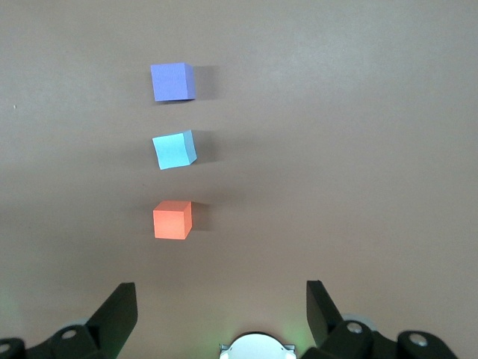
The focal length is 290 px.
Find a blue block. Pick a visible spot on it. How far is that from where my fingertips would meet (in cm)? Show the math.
Where the fingertips would meet: at (221, 286), depth ≈ 16.4 cm
Blue block: at (175, 147), depth ≈ 51.0 cm
Forward = object depth - fingertip depth = 51.0 - 16.4 = 34.6 cm
Right of the fingertips ≈ -10.5 cm
Down from the fingertips ≈ -11.8 cm
Distance = √(forward² + right² + down²) = √(34.6² + (-10.5)² + (-11.8)²) = 38.0 cm
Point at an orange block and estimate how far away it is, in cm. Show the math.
Pixel: (172, 215)
Opposite edges: (172, 200), (172, 238)
Span in pixels = 238 - 200 = 38 px
Real span ≈ 8.0 cm
Depth = focal length × real span / span in pixels = 290 × 8.0 / 38 = 61.1 cm
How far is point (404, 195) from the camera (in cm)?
57.8
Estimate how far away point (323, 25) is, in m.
0.51
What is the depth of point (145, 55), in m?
0.55
